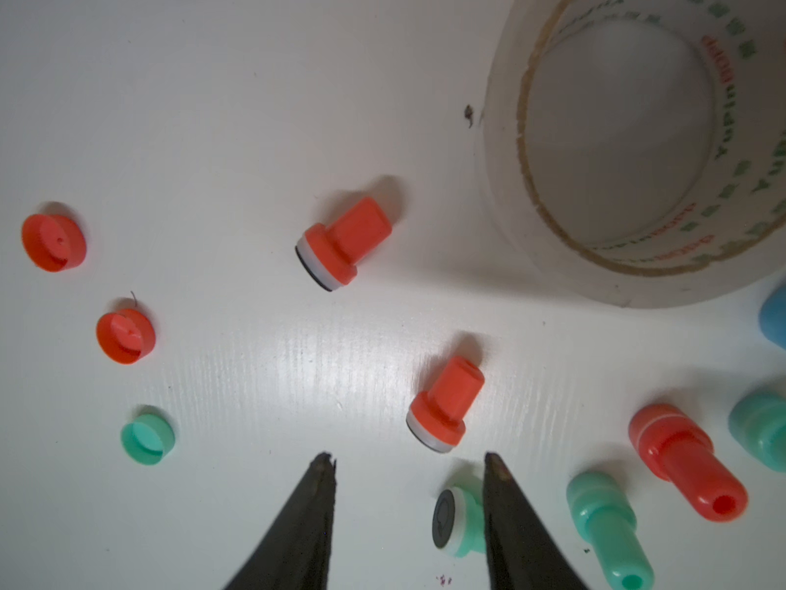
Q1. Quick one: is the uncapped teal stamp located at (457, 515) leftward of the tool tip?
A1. no

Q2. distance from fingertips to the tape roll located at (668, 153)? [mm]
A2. 144

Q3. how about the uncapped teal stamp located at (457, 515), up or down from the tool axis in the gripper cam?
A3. down

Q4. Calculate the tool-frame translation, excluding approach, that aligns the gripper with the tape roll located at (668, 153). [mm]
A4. right: 99; up: 75

